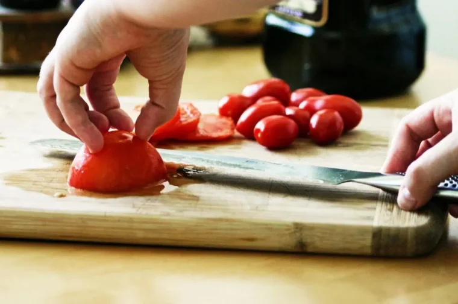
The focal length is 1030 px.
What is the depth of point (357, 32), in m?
0.916
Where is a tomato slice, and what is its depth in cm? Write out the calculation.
Position in the image: (211, 129)
Opposite edges: (176, 139), (234, 123)
Size in the image = √((234 - 176)² + (139 - 123)²) = 60 px
Real size ≈ 4.6 cm
Distance from the camera = focal length × real size / size in the image = 1030 × 4.6 / 60 = 79.0 cm
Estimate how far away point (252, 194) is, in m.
0.661
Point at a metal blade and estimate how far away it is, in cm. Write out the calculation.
Position in the image: (233, 165)
Opposite edges: (33, 143), (378, 175)
Size in the image = √((378 - 33)² + (175 - 143)²) = 346 px
Real size ≈ 23.4 cm
Distance from the camera = focal length × real size / size in the image = 1030 × 23.4 / 346 = 69.7 cm
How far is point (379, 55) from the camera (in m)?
0.921
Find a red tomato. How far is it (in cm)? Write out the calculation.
Position in the image: (117, 165)
Opposite edges: (69, 172), (161, 159)
Size in the image = √((161 - 69)² + (172 - 159)²) = 93 px
Real size ≈ 6.1 cm
Distance from the camera = focal length × real size / size in the image = 1030 × 6.1 / 93 = 67.6 cm
